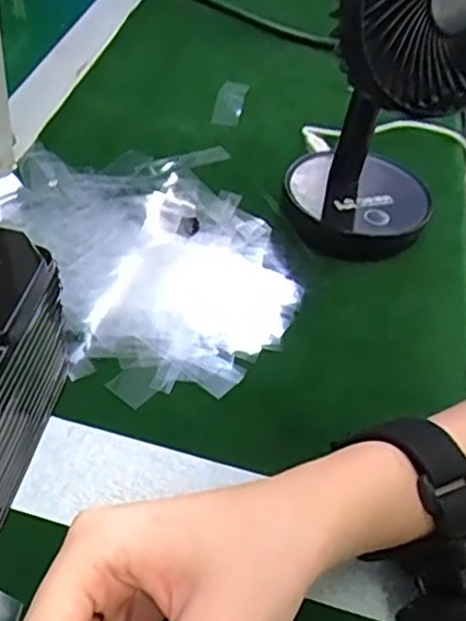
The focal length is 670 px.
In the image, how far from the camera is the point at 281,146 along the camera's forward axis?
50.6 cm

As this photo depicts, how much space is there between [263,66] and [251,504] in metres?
0.474

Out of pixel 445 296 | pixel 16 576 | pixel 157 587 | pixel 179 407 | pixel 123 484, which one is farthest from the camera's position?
pixel 445 296

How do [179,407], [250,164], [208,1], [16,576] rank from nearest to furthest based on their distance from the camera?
[16,576] < [179,407] < [250,164] < [208,1]

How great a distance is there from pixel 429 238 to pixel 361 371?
137mm

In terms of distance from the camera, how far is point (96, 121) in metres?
0.518

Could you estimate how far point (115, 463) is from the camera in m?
0.299

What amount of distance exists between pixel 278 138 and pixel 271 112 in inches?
2.07

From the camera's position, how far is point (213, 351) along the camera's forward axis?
35.3 centimetres

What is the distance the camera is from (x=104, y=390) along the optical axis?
32.9 cm

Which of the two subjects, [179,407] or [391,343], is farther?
[391,343]

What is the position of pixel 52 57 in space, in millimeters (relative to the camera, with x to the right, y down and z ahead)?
(-154, -214, 584)

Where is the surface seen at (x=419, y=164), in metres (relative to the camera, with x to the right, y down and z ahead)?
(0.131, -0.102, 0.506)

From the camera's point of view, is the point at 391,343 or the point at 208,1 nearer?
the point at 391,343

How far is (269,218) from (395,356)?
0.412 ft

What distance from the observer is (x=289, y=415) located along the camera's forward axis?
33.0cm

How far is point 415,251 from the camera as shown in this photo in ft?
1.464

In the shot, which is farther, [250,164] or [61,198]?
[250,164]

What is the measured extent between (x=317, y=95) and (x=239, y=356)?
12.15 inches

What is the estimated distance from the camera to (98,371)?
33.7 cm

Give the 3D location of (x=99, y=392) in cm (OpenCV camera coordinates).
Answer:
(-6.6, 4.1, 32.7)

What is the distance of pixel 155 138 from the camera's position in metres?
0.504

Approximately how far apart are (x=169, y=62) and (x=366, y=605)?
17.50 inches
